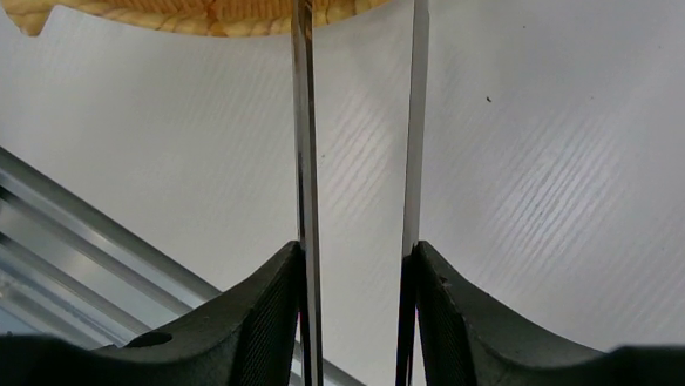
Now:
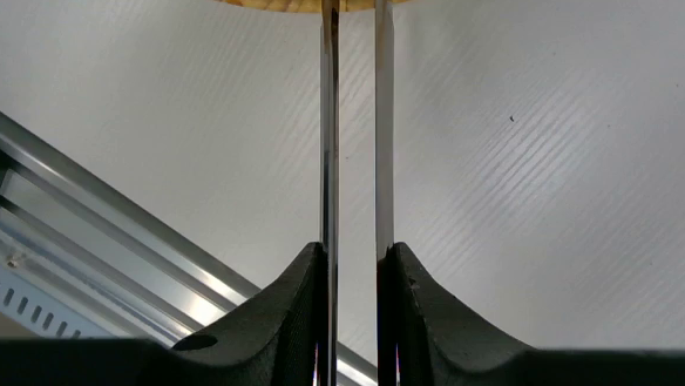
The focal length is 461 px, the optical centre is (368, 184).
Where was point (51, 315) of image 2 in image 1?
hidden
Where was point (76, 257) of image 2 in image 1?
[61, 285]
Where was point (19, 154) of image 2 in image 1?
[7, 181]
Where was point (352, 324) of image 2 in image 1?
[341, 343]
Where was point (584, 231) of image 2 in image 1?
[579, 220]
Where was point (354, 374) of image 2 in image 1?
out of view
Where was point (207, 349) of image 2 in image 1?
on the gripper
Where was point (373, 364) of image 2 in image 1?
out of view
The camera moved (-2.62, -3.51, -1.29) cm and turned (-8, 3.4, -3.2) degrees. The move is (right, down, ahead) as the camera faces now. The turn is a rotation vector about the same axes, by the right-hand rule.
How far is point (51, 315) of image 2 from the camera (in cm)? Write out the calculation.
Match in image 1: hidden, so can't triangulate
Estimated depth: about 32.0 cm
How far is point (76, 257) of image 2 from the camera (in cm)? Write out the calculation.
Match in image 1: (61, 285)
Lens distortion: small
With the camera's turn undone = (61, 285) rotated by (8, -3.4, 3.2) degrees = (22, 204)
Disparity in x = 22 - 76 = -54 px
Pixels from centre = 22 - 368 = -346 px
Depth = (focal length * move right - pixels from centre * move ahead) / disparity = (461 * (-2.62) - (-346) * (-1.29)) / (-54) = (-1207.82 - 446.34) / (-54) = -1654.16 / (-54) = 30.6 cm
